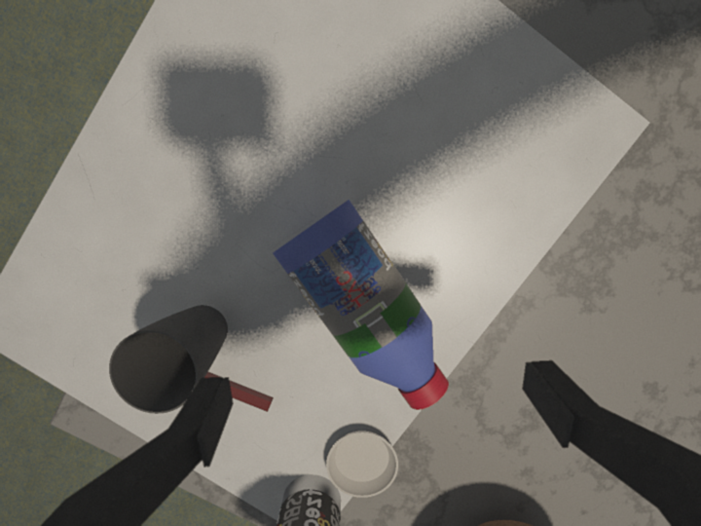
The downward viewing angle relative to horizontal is 80 degrees.
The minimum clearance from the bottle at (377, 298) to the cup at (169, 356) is 58 millimetres.
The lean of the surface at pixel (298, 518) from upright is 0 degrees.
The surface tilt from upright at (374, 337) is 83 degrees.
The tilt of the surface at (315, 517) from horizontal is 90 degrees.
